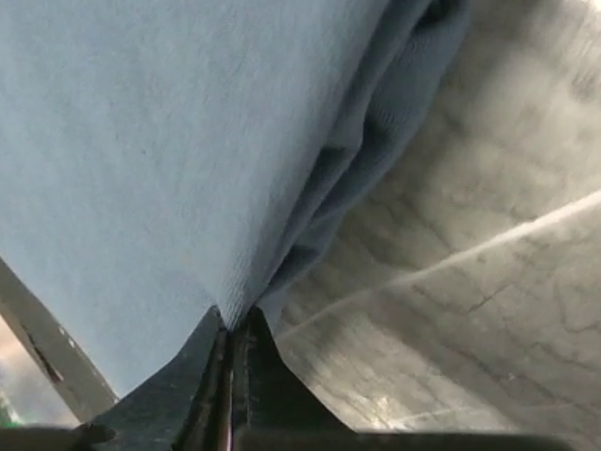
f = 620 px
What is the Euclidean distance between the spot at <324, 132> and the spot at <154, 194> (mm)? 64 mm
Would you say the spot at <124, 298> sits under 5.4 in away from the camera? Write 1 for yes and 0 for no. 0
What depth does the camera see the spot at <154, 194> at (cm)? 15.2 cm
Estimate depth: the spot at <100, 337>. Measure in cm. 22.1 cm
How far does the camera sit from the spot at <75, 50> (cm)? 15.2 cm
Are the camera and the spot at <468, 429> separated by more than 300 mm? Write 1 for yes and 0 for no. 0
